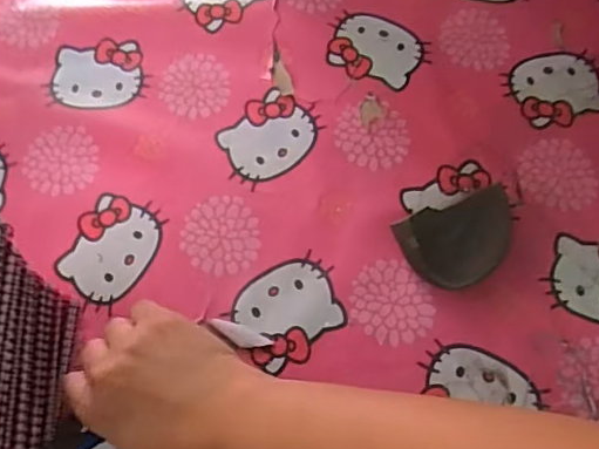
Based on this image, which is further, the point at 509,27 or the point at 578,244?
the point at 509,27

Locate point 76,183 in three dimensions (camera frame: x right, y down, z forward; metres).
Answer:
(-0.183, -0.034, 0.544)

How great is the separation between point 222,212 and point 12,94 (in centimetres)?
22.2

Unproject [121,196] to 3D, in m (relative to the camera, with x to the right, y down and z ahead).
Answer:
(-0.145, -0.023, 0.537)

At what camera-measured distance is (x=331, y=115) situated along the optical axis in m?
0.562

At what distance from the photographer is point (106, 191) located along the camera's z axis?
53.9cm

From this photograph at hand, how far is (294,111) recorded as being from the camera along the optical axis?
0.567 metres

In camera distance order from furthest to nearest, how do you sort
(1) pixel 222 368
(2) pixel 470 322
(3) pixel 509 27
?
(3) pixel 509 27
(2) pixel 470 322
(1) pixel 222 368

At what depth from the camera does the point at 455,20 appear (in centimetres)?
60.3

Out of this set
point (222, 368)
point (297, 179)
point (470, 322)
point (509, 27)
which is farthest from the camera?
point (509, 27)

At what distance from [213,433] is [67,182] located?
277mm

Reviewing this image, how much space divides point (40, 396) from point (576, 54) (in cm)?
51.7

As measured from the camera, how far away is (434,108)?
561 mm

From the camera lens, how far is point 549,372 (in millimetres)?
468

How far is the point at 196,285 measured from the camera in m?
0.505

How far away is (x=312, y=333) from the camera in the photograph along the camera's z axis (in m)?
0.487

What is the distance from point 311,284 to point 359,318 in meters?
0.045

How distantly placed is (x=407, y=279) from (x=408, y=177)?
0.290 feet

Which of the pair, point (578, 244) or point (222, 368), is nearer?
point (222, 368)

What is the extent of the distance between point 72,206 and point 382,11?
12.86 inches

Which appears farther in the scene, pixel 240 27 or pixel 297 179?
pixel 240 27

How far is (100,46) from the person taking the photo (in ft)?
1.965

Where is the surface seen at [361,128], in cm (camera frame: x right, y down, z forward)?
(5.3, -8.1, 55.6)
